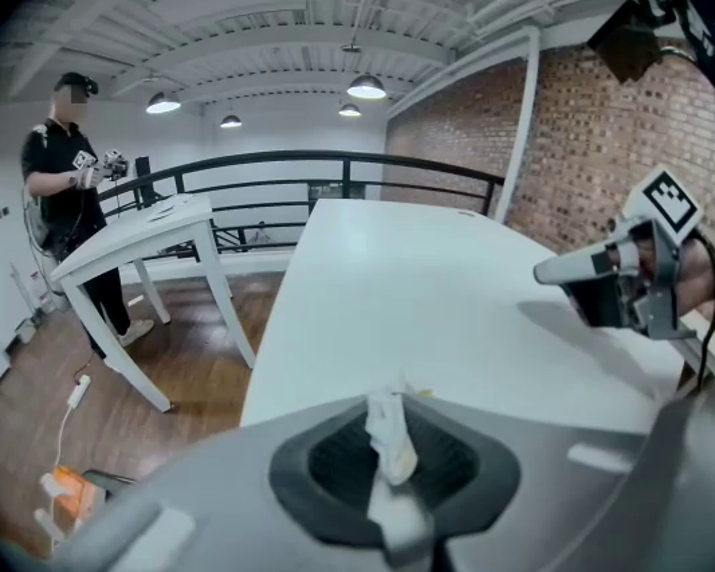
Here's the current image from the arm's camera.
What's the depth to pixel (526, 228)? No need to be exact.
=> 1437 millimeters
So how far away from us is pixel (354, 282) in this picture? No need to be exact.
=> 223 millimeters
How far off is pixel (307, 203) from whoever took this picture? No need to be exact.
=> 1530 millimeters
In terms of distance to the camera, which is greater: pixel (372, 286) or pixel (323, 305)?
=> pixel (372, 286)
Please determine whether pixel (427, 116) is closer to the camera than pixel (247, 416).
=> no
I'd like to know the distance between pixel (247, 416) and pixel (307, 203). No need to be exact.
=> 1636 millimeters
